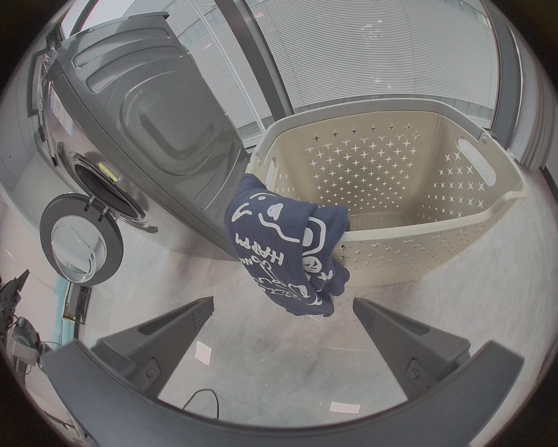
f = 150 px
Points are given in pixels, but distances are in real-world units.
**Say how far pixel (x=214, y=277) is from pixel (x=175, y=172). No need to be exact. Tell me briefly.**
Roughly 426 millimeters.

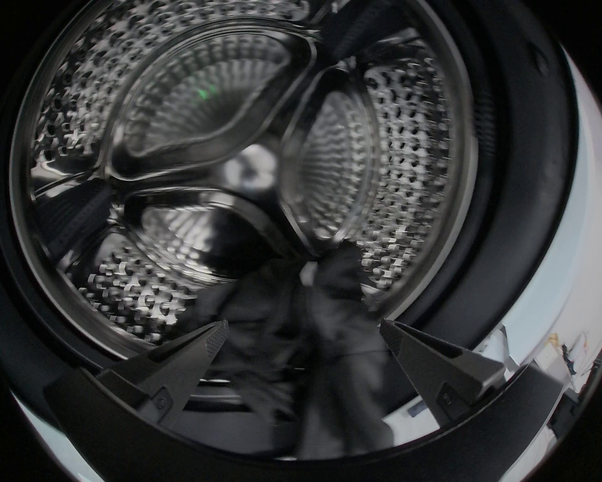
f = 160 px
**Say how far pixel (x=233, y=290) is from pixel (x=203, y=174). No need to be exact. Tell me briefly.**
Roughly 176 millimeters.

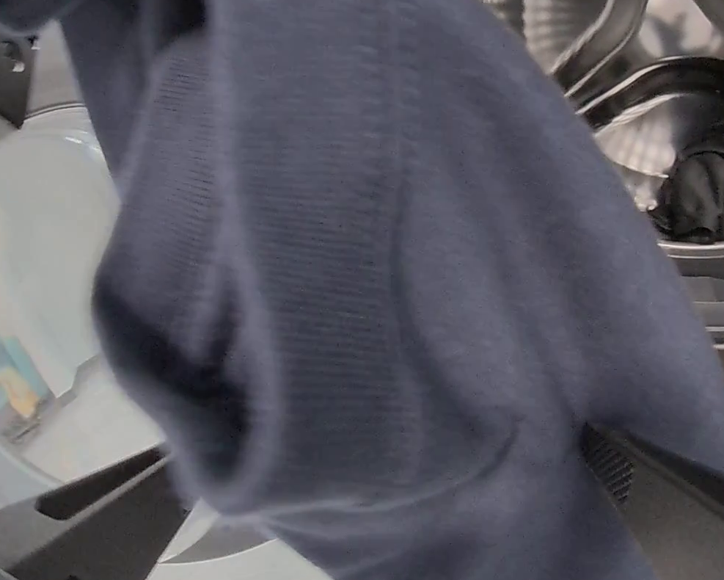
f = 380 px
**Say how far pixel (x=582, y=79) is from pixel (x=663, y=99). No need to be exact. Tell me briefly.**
Roughly 101 millimeters.

